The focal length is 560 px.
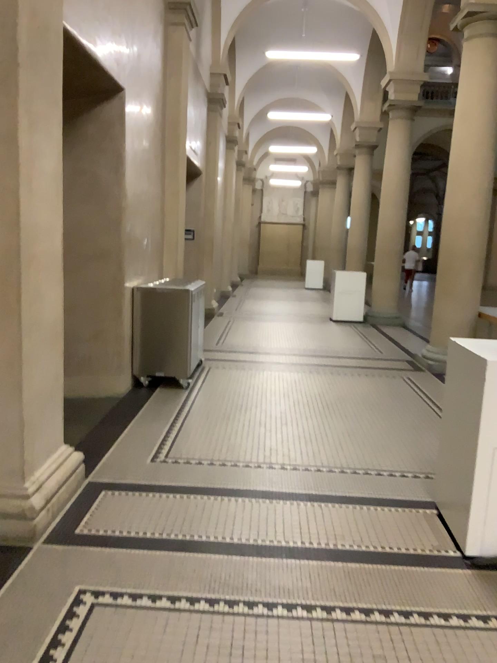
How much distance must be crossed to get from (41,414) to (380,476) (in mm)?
2126

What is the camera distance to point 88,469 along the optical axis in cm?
356

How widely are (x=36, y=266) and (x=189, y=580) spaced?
1606 millimetres

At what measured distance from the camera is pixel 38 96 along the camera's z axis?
8.72ft

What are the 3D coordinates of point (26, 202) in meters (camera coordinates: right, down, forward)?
(-1.03, -0.59, 2.57)

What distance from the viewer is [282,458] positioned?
152 inches

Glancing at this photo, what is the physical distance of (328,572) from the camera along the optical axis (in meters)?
2.53

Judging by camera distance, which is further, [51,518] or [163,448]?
[163,448]

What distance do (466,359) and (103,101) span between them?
3702 millimetres

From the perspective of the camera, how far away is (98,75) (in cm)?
427

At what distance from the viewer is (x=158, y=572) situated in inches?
97.5

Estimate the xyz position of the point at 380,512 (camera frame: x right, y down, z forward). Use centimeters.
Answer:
(73, 103, 311)

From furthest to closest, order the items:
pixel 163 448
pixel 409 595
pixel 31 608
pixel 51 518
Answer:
pixel 163 448, pixel 51 518, pixel 409 595, pixel 31 608

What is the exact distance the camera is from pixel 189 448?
3988 mm

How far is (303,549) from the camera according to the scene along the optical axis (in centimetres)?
272

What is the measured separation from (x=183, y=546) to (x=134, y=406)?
236 centimetres

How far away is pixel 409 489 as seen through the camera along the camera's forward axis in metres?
3.43

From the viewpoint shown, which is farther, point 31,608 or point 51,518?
point 51,518

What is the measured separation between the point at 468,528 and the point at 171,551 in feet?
4.70

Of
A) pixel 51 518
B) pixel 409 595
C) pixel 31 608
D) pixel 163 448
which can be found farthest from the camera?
pixel 163 448

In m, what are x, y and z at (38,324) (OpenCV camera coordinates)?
(-1.04, -0.03, 2.73)

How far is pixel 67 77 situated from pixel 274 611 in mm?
3812
